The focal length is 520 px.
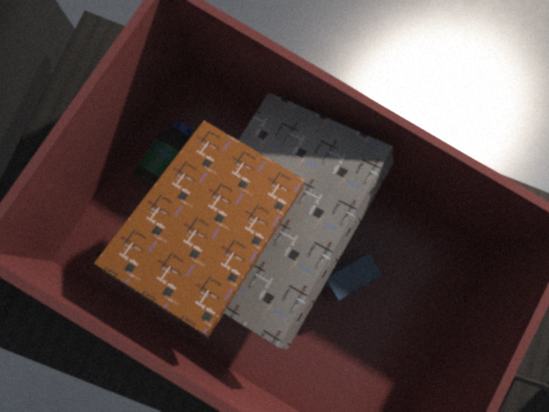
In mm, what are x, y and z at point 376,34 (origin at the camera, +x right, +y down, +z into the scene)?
(308, -518, 1561)

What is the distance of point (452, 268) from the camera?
32.26 inches

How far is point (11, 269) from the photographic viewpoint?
0.58 meters

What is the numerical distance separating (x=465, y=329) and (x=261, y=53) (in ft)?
1.58

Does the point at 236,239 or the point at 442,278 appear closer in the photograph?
the point at 236,239

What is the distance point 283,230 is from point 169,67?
334 mm

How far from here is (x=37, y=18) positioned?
0.86 meters

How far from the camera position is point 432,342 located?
800 millimetres

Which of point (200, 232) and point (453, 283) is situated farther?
point (453, 283)

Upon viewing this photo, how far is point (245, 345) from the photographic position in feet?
2.58

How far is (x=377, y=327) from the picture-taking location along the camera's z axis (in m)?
0.80

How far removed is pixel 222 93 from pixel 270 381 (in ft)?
1.51

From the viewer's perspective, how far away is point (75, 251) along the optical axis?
2.605 feet

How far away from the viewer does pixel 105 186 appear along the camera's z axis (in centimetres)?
81.2

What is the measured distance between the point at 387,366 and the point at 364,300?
10.5 centimetres

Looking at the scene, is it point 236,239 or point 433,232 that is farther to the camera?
point 433,232

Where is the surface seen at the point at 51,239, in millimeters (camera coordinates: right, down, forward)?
(-320, 49, 744)
